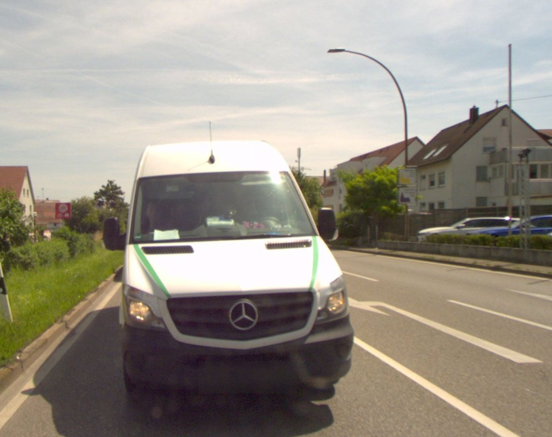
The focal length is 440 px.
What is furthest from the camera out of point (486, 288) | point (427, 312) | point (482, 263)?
point (482, 263)

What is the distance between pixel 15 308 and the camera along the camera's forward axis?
7.00 meters

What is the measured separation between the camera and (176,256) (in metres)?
3.92

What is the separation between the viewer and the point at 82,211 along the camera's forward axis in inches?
1708

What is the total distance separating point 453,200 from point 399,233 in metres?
20.1

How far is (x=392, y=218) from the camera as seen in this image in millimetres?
27378

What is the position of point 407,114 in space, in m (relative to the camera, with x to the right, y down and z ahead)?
(5.63, -4.84, 23.13)

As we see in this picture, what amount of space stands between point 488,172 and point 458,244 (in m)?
30.3

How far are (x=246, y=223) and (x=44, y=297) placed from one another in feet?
18.8

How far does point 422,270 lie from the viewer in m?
15.8

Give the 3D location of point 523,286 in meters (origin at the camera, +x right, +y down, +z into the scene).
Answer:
(5.50, 1.62, 12.20)

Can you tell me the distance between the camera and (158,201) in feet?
14.8

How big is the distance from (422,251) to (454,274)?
6.55 meters

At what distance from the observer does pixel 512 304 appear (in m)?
9.64

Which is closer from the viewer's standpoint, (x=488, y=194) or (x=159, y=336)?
(x=159, y=336)

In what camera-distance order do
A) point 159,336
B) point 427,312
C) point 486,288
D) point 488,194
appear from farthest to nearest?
point 488,194
point 486,288
point 427,312
point 159,336

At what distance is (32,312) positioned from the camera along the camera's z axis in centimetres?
667

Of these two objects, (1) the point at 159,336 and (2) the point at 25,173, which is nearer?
(1) the point at 159,336

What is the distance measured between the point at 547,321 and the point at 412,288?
350 centimetres

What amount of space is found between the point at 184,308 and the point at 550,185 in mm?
47635

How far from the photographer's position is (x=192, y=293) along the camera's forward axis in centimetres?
333

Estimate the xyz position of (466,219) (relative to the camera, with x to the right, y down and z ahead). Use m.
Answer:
(10.28, 0.14, 29.17)

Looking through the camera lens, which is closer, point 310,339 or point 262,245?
point 310,339
